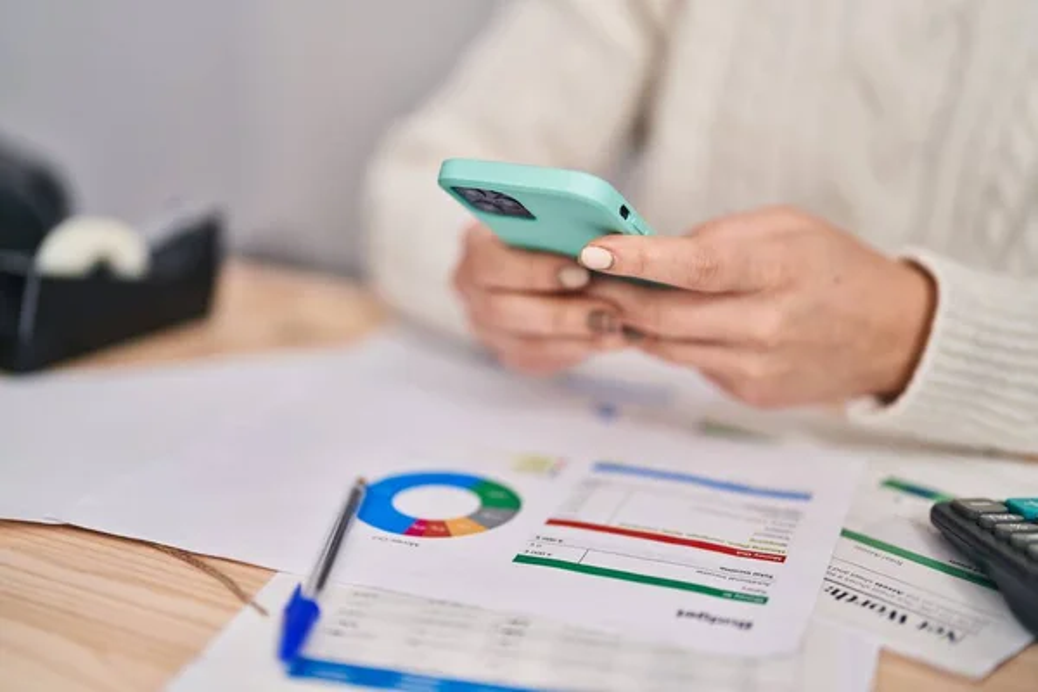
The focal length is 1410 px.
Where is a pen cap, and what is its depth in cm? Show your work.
Position in the image: (296, 625)
Edge pixels: (286, 661), (301, 587)
Size in the image = √((301 − 286)² + (661 − 587)²) = 76 px
Real size ≈ 3.1 cm
Distance = focal length × real size / size in the image = 1410 × 3.1 / 76 = 57.5 cm
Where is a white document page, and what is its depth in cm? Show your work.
Position in the image: (646, 545)
Edge pixels: (345, 566), (838, 530)
Size in the image = √((838 − 345)² + (566 − 530)²) = 494 px
Real size ≈ 22.4 cm
Distance = focal length × real size / size in the image = 1410 × 22.4 / 494 = 63.9 cm
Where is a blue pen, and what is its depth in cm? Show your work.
Position in the image: (317, 580)
Edge pixels: (282, 661), (362, 478)
Size in the image = √((362 − 282)² + (661 − 478)²) = 200 px
Real size ≈ 8.2 cm
Distance = focal length × real size / size in the image = 1410 × 8.2 / 200 = 57.8 cm
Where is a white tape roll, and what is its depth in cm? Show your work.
Position in the image: (92, 248)
Edge pixels: (37, 251), (147, 249)
Size in the image = √((147 − 37)² + (251 − 249)²) = 110 px
Real size ≈ 7.2 cm
Distance = focal length × real size / size in the image = 1410 × 7.2 / 110 = 92.3 cm
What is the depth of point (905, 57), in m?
0.863
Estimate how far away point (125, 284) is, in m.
0.917
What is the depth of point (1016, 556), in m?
0.590
